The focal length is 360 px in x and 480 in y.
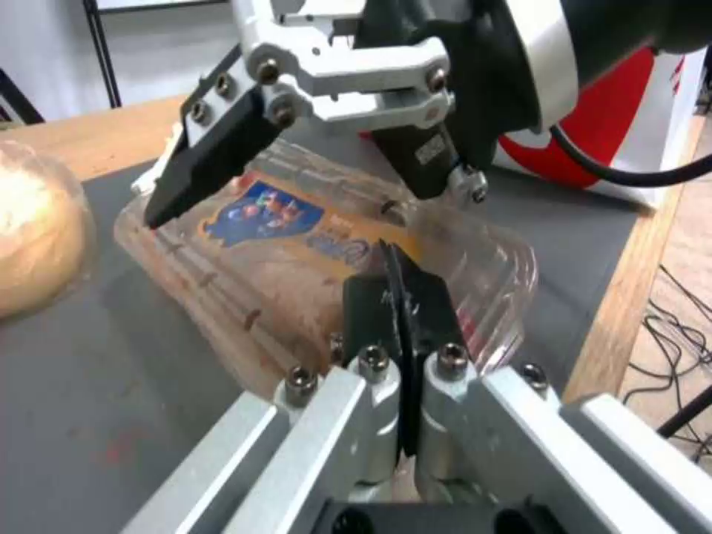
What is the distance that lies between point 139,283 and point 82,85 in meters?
2.641

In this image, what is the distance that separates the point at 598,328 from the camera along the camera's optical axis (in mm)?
191

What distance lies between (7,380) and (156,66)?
2791 mm

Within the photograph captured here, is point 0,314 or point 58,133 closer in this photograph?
point 0,314

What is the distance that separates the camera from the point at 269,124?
106mm

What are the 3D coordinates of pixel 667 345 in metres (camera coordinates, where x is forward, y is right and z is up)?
(1.257, 1.103, -0.206)

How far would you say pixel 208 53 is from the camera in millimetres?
2670

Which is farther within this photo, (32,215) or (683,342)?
(683,342)

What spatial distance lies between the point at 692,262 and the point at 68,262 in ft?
6.935

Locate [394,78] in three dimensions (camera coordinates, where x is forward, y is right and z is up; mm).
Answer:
(95, 10, 38)

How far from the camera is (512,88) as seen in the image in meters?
0.116

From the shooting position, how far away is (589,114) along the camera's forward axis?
257mm

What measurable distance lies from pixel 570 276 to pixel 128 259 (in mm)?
286

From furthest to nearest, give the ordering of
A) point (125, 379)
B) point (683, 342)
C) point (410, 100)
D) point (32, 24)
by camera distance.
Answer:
point (32, 24) > point (683, 342) > point (125, 379) > point (410, 100)

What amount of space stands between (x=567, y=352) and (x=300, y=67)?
0.541 feet

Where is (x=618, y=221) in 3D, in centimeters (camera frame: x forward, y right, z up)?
(27.3, 20.1, 2.7)

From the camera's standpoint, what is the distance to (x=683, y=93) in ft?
0.857

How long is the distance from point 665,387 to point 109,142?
1.516 metres

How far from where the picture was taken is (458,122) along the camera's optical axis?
0.130m

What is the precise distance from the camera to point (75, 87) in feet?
7.095

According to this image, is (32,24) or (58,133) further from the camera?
(32,24)

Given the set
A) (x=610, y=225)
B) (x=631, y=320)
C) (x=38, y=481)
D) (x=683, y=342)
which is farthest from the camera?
(x=683, y=342)

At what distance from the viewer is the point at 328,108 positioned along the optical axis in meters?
0.097
